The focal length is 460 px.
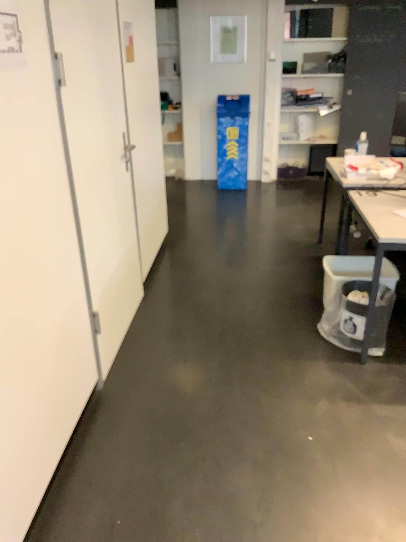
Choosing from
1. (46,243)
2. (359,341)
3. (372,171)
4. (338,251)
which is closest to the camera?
(46,243)

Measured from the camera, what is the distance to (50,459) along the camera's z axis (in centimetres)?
174

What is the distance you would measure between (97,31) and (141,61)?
1.08 m

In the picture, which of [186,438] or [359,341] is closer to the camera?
[186,438]

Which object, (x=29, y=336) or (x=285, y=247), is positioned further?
(x=285, y=247)

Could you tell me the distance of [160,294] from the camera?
10.7 feet

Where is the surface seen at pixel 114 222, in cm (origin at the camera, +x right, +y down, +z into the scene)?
(-49, -24, 256)

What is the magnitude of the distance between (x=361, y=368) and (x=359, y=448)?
566 millimetres

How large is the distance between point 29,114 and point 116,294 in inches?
49.9

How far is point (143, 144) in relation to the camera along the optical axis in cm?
336

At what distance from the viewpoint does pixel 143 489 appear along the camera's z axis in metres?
1.79

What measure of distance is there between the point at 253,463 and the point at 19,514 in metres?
0.90

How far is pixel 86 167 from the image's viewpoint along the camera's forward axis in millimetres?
2107

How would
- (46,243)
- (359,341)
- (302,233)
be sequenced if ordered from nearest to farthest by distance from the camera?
(46,243), (359,341), (302,233)

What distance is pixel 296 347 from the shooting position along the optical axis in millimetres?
2625

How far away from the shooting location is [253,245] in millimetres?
4062

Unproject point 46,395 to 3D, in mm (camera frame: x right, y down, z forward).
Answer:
(-585, 491, 1717)

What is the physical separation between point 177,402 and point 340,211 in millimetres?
1664

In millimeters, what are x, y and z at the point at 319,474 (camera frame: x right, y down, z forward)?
(469, 837, 1829)

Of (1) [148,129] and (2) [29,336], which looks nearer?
(2) [29,336]

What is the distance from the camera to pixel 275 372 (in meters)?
2.42

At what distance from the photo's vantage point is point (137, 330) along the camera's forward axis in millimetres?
2834

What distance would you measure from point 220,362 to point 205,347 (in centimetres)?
17
